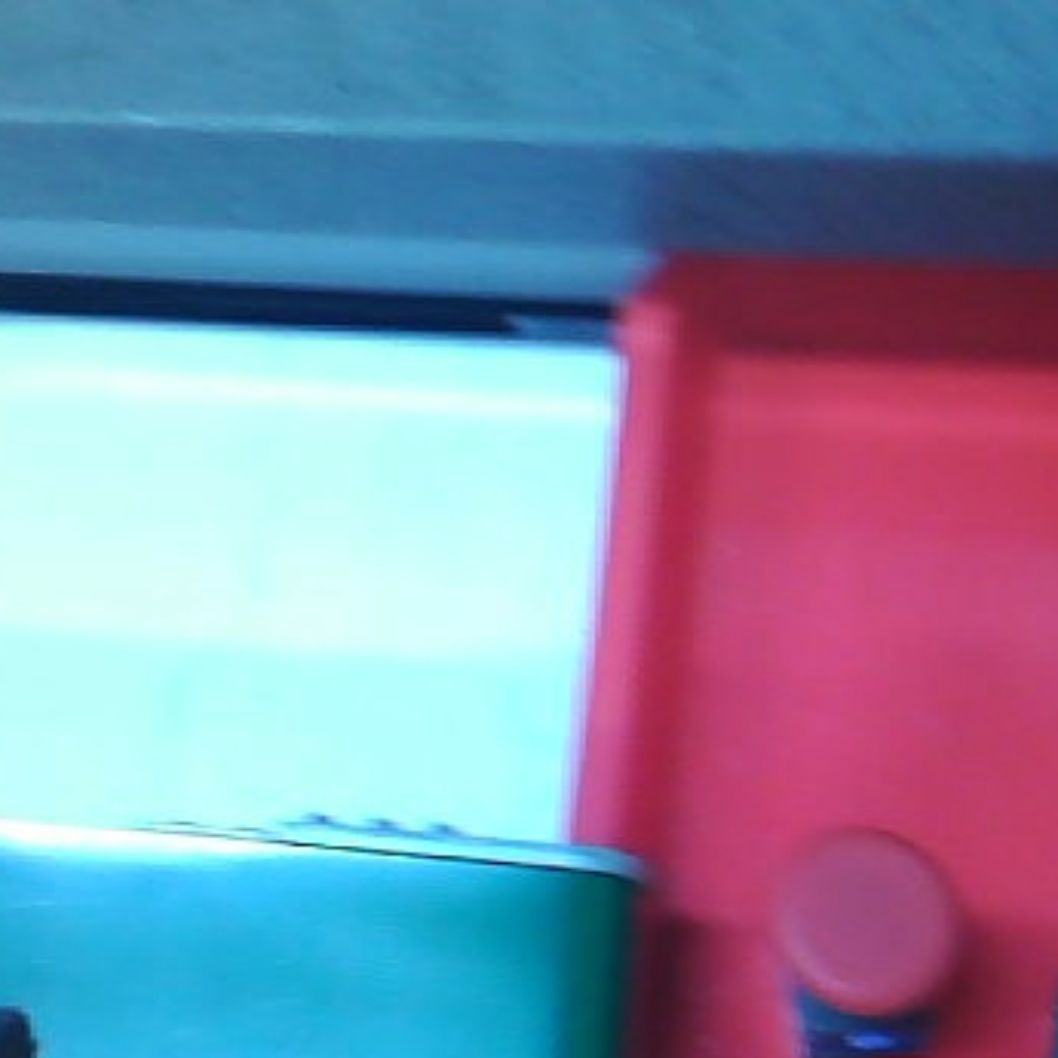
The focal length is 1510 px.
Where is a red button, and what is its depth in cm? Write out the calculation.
Position in the image: (869, 918)
Edges: (870, 832), (870, 1016)
Apparent size = 1016 - 832 = 184 px
Actual size ≈ 3.6 cm
Depth = focal length × actual size / apparent size = 1510 × 3.6 / 184 = 29.5 cm
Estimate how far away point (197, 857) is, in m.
0.328
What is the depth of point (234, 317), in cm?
46.3
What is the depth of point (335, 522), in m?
0.433
